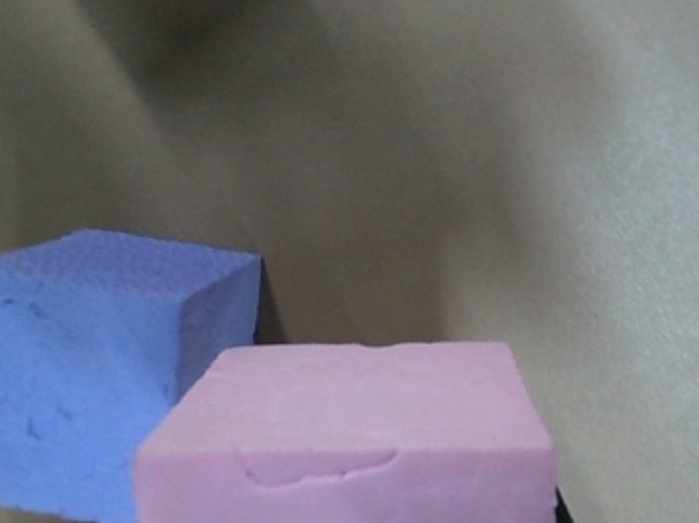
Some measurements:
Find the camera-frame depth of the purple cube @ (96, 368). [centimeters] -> 19.3 centimeters
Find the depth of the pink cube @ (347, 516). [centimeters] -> 11.0 centimeters
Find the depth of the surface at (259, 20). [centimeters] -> 22.9 centimeters
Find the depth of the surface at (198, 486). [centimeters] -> 11.1 centimeters
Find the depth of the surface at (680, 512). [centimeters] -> 23.1 centimeters
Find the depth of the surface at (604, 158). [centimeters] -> 21.4 centimeters
